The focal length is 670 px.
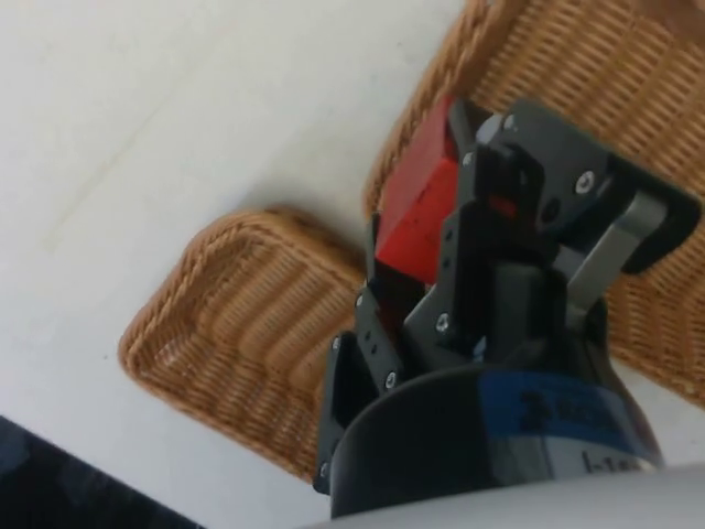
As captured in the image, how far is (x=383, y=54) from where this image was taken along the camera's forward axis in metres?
0.38

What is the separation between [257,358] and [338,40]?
0.26m

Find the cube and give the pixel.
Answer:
(419, 215)

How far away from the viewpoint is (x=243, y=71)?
0.40 meters

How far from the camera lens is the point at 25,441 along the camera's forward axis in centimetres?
192.0

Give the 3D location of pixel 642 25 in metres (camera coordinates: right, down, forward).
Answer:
(0.143, -0.124, 0.335)

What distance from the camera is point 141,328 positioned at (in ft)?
1.50

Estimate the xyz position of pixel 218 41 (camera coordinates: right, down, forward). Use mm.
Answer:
(-79, -136, 389)

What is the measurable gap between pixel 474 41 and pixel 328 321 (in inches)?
9.91

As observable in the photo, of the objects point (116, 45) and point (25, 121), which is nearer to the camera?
point (116, 45)

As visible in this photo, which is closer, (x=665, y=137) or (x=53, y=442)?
(x=665, y=137)

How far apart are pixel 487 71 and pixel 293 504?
48.0 centimetres

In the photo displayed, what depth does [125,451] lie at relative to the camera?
66.8cm

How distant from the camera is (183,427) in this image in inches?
24.72

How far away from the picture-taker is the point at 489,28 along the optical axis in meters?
0.30

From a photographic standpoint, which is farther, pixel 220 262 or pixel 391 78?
pixel 220 262

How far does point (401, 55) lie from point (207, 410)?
0.30 meters

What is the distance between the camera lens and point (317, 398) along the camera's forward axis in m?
0.55
